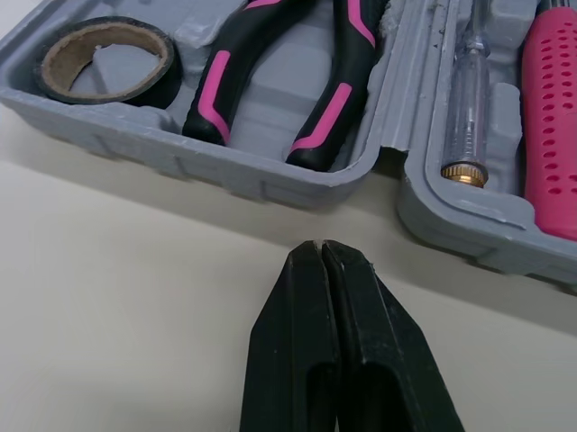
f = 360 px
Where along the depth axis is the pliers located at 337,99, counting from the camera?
4.2 inches

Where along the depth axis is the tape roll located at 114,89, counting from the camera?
4.5 inches

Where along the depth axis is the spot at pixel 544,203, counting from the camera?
3.8 inches

